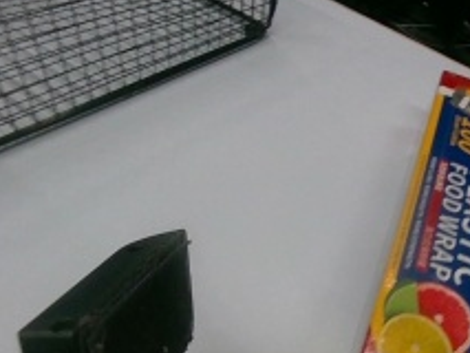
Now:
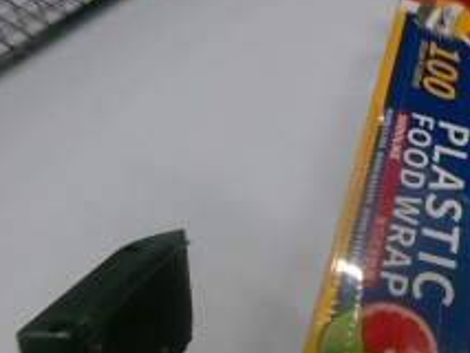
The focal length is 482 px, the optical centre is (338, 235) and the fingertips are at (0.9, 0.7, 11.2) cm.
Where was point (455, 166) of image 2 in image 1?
out of view
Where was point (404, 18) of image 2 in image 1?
[443, 99]
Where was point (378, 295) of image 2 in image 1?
[429, 277]
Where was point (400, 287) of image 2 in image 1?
[445, 275]
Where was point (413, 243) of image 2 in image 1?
[454, 248]
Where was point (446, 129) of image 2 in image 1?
out of view
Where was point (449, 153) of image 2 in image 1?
out of view
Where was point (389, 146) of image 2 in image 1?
[434, 182]
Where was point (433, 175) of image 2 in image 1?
[467, 205]
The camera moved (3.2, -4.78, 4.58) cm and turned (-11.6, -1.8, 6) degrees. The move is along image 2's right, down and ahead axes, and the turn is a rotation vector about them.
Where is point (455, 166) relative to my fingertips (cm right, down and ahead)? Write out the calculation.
Same point in image 1: out of view, so can't triangulate
Estimated depth ≈ 19.5 cm
Right of the camera = (x - centre x) · depth / focal length = (455 - 338) · 19.5 / 482 = 4.7 cm
Down from the camera = (y - centre y) · depth / focal length = (166 - 235) · 19.5 / 482 = -2.8 cm
Offset = (right, down, depth) - fingertips = (4.7, -2.8, 19.5) - (0.9, 0.7, 11.2) = (3.8, -3.5, 8.3) cm
If I closed now, would that point be between the fingertips? no
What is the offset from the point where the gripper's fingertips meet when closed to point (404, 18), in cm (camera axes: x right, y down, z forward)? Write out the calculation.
Same point in image 1: (443, 99)
Lens distortion: small
Corrected for the turn = (443, 99) rotated by (11.6, 1.8, -6) degrees = (447, -28)
Shift in y = -28 - 18 = -46 px
Pixels from centre = -28 - 235 = -263 px
Depth = (focal length · move down - pixels from centre · move ahead) / shift = (482 · (-4.78) - (-263) · 4.58) / (-46) = (-2303.96 - (-1204.54)) / (-46) = -1099.42 / (-46) = 23.9 cm
Right of the camera = (x - centre x) · depth / focal length = (404 - 338) · 23.9 / 482 = 3.3 cm
Down from the camera = (y - centre y) · depth / focal length = (18 - 235) · 23.9 / 482 = -10.8 cm
Offset = (right, down, depth) - fingertips = (3.3, -10.8, 23.9) - (0.9, 0.7, 11.2) = (2.4, -11.5, 12.7) cm
If I closed now, would that point be between the fingertips? no
